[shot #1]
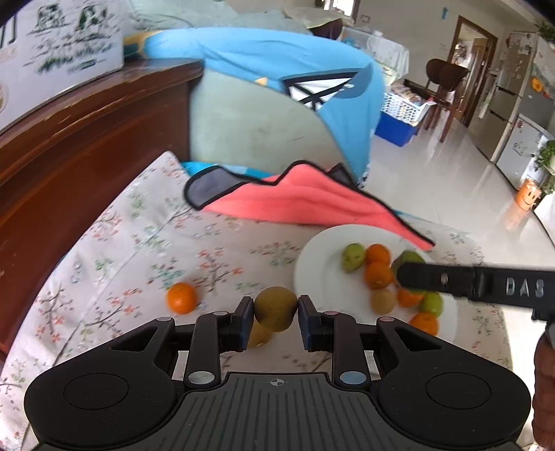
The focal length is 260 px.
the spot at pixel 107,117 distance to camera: 215 millimetres.
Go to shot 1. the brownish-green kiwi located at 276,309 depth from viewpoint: 136 millimetres.
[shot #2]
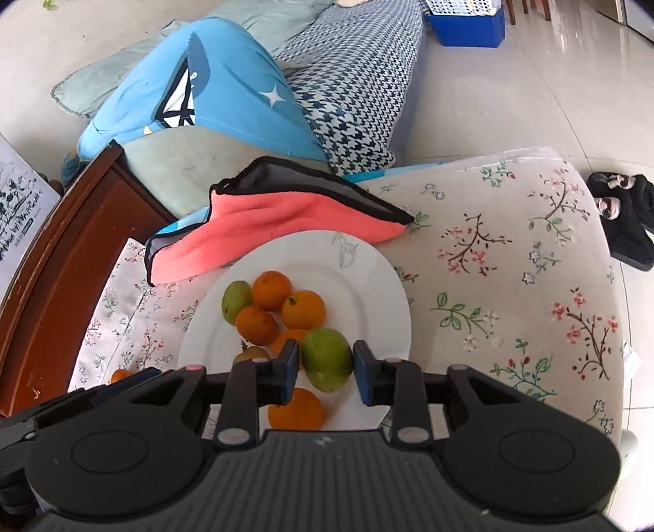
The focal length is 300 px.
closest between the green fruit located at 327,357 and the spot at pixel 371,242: The green fruit located at 327,357.
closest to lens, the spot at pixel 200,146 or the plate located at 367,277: The plate located at 367,277.
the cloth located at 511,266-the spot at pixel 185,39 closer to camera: The cloth located at 511,266.
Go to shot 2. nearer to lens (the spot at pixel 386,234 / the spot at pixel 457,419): The spot at pixel 457,419.
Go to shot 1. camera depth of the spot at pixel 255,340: 203 millimetres.
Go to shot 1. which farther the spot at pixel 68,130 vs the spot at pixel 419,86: The spot at pixel 419,86.
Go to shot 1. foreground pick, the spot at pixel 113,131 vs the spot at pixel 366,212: The spot at pixel 113,131.
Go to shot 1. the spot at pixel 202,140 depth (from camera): 432 millimetres.
